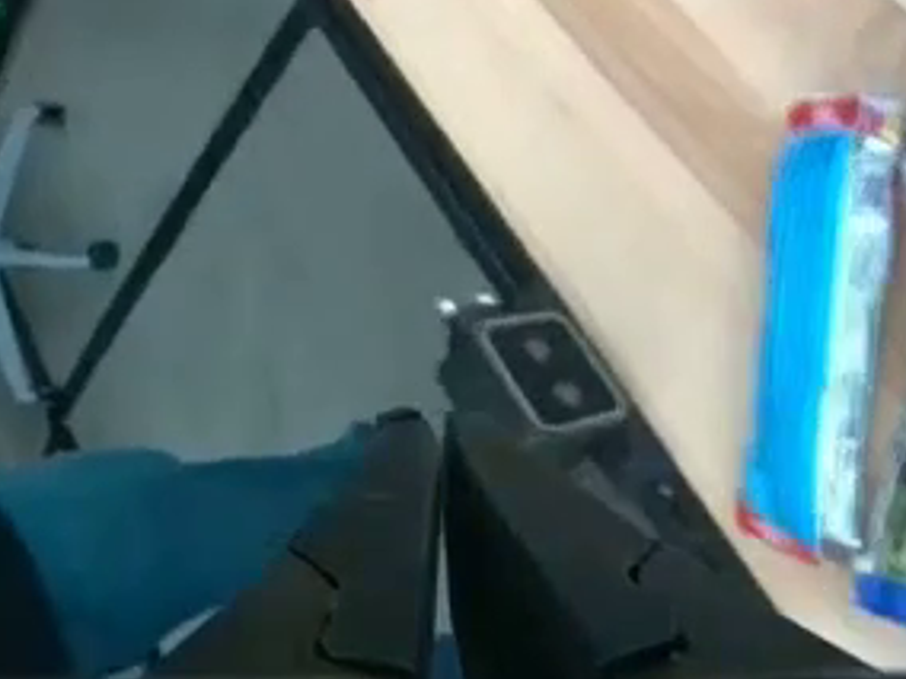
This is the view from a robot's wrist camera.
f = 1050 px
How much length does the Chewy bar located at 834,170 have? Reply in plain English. My estimate is 12.9 cm.
